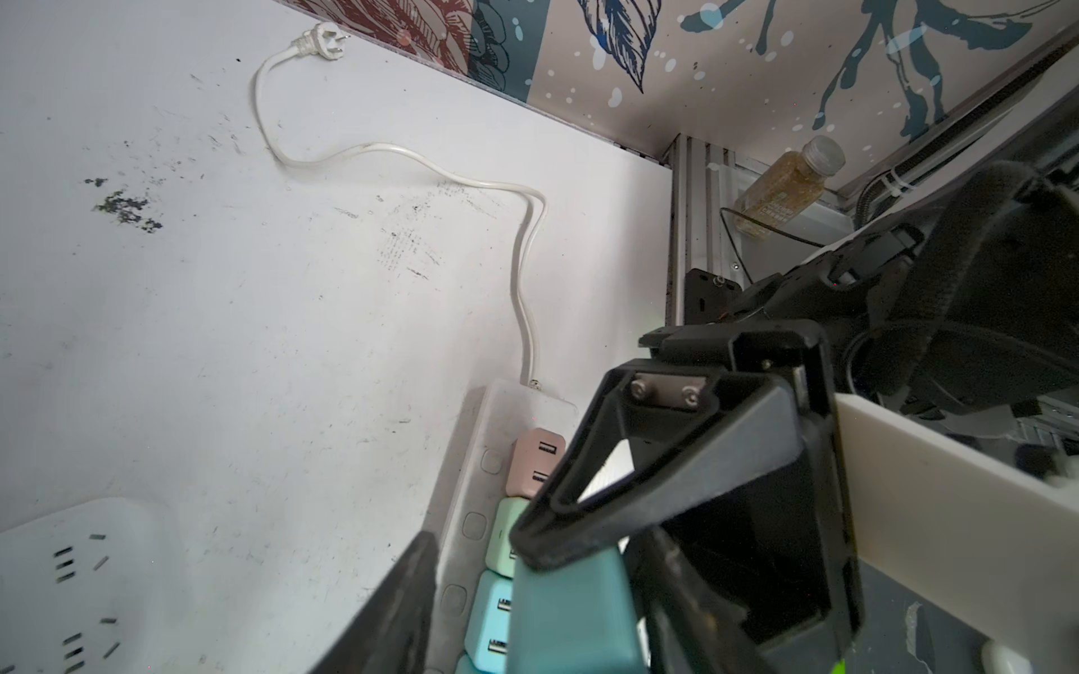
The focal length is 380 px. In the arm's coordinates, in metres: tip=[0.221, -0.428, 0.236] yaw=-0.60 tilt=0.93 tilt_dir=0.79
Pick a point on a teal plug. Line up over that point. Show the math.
Teal plug: at (575, 619)
Spot straight below the gripper: (534, 547)
Gap right in the image ≈ 0.002 m
Gap up in the image ≈ -0.011 m
Image right, in the arm's axes = (cos(yaw), sin(yaw)) = (cos(-0.60), sin(-0.60)) = (0.825, -0.565)
Image up, in the arm's axes = (-sin(yaw), cos(yaw)) = (0.565, 0.825)
Move = gap right · image right + gap up · image up = 0.002 · (0.825, -0.565) + (-0.011) · (0.565, 0.825) = (-0.005, -0.010) m
New position = tip + move = (0.221, -0.428) + (-0.005, -0.010) = (0.216, -0.438) m
Distance to move = √((-0.005)² + (-0.010)²) = 0.011 m
Lined up already (within 0.02 m)? 0.011 < 0.02, so yes
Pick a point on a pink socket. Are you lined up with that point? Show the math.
Pink socket: at (541, 445)
Spot straight below the gripper: (534, 547)
Gap right in the image ≈ 0.042 m
Gap up in the image ≈ 0.048 m
Image right, in the arm's axes = (cos(yaw), sin(yaw)) = (cos(-0.60), sin(-0.60)) = (0.825, -0.565)
Image up, in the arm's axes = (-sin(yaw), cos(yaw)) = (0.565, 0.825)
Move = gap right · image right + gap up · image up = 0.042 · (0.825, -0.565) + 0.048 · (0.565, 0.825) = (0.062, 0.016) m
New position = tip + move = (0.221, -0.428) + (0.062, 0.016) = (0.283, -0.412) m
Distance to move = √(0.062² + 0.016²) = 0.064 m
Lined up (within 0.02 m)? 0.064 ≥ 0.02, so no
